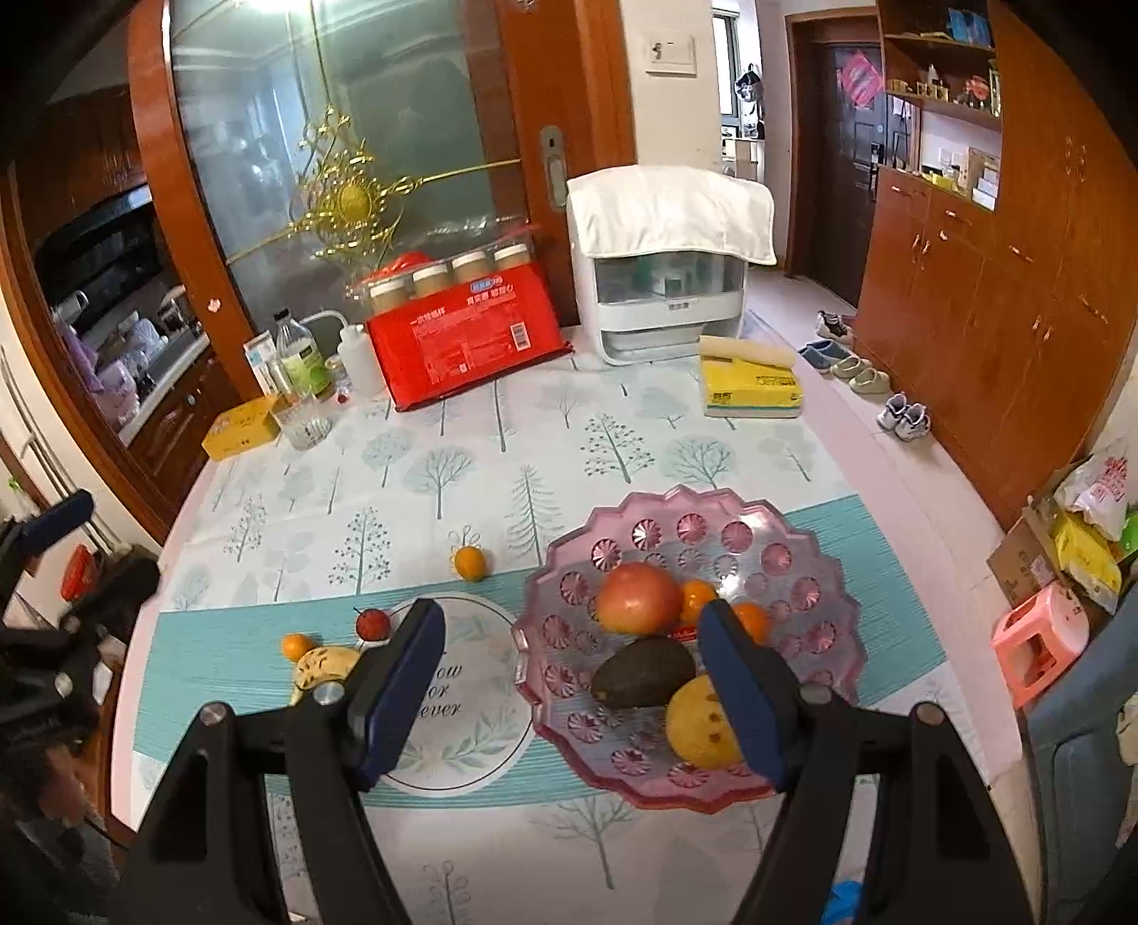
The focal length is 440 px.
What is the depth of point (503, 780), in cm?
29.3
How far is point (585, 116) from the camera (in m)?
0.500
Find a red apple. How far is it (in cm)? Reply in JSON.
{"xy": [639, 598], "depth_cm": 32.3}
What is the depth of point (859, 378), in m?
1.699
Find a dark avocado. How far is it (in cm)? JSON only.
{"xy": [644, 673], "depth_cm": 29.5}
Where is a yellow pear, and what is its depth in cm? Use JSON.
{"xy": [701, 726], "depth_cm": 23.6}
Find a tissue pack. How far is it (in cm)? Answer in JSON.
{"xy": [751, 385], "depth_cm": 51.5}
